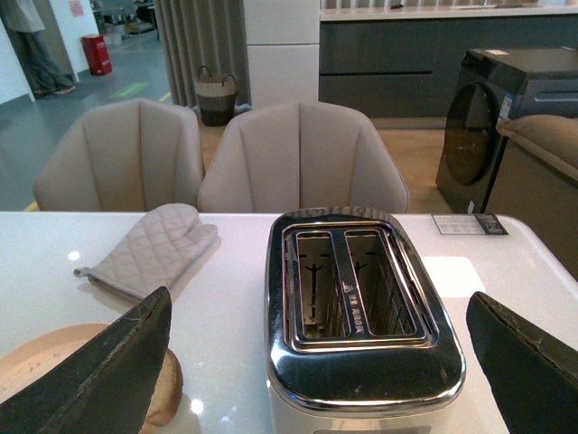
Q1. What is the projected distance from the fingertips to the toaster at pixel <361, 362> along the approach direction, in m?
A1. Approx. 0.100 metres

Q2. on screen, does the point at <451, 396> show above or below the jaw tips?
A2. Below

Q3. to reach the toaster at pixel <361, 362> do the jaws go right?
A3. Yes

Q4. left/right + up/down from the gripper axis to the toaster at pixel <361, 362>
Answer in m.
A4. 0.045 metres to the right, 0.151 metres down

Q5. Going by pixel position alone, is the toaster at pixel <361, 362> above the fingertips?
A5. No

